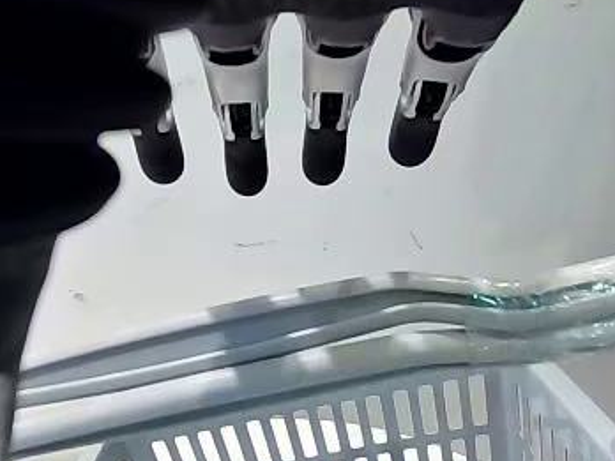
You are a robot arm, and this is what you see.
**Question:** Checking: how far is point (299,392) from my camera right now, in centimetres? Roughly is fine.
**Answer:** 14 centimetres.

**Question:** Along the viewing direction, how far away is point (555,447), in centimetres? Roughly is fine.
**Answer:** 29 centimetres.

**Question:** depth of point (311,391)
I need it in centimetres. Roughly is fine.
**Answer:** 14 centimetres.

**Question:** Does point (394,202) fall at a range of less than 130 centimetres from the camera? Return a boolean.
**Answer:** True

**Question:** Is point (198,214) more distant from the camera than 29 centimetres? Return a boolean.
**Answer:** True

